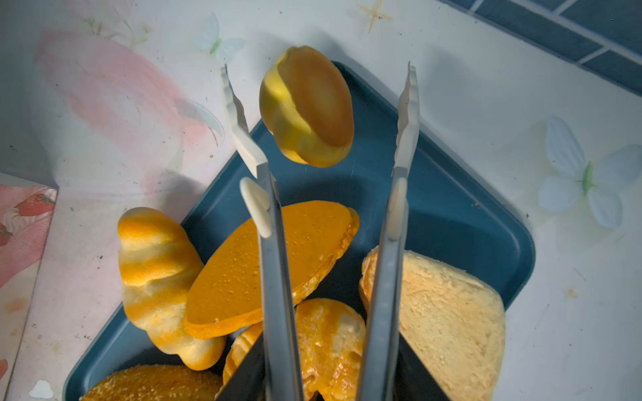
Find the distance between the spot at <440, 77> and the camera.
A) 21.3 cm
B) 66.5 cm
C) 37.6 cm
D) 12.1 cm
A
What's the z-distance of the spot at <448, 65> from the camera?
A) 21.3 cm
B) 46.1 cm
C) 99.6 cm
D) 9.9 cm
A
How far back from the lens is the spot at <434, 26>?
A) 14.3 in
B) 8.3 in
B
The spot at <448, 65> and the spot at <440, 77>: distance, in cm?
1.3 cm
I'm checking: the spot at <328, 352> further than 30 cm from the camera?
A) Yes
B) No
B
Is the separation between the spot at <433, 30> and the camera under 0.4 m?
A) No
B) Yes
B
